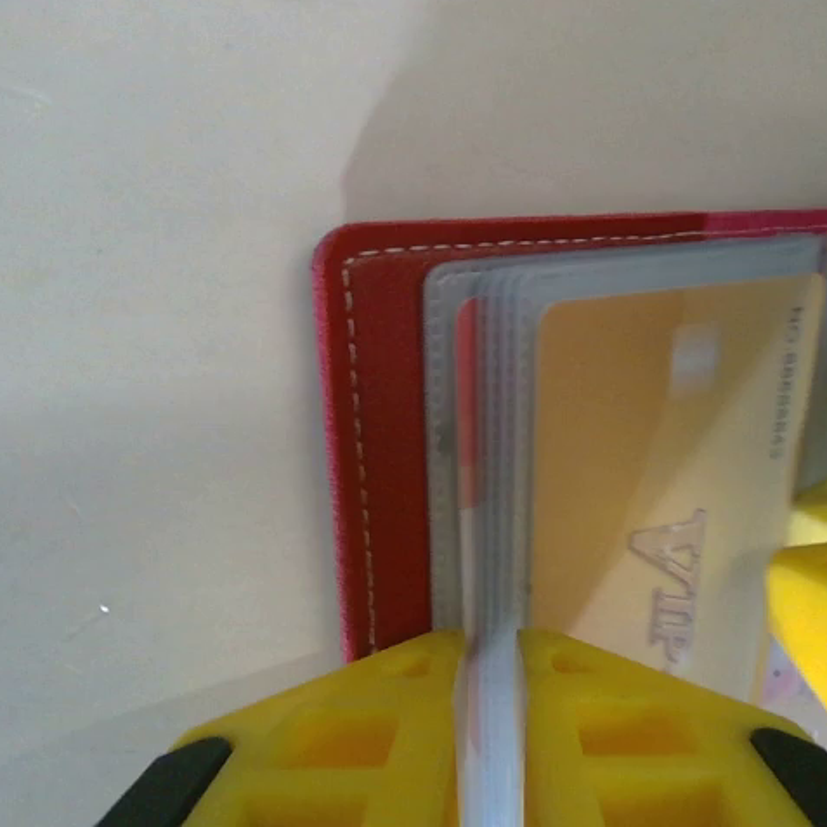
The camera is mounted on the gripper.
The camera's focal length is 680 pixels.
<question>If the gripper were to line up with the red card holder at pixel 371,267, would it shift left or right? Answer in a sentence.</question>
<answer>Relative to the end effector, the red card holder at pixel 371,267 falls on the left.</answer>
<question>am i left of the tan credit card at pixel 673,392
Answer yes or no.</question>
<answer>Yes</answer>
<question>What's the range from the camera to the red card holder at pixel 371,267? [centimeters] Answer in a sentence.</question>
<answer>Relative to the camera, the red card holder at pixel 371,267 sits at a depth of 7.5 centimeters.</answer>
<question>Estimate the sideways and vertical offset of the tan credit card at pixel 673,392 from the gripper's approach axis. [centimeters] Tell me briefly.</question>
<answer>Move 2.5 centimeters right and 3.4 centimeters up.</answer>
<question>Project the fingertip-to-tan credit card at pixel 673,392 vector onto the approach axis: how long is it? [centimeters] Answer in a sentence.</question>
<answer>Only counting the approach direction, the tan credit card at pixel 673,392 is forward of the fingertip plane by 1.6 centimeters.</answer>
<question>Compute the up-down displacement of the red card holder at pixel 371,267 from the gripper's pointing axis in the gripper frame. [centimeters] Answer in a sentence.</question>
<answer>To bring the jaws onto the red card holder at pixel 371,267 vertically in the wrist view, the gripper should travel 5.4 centimeters up.</answer>
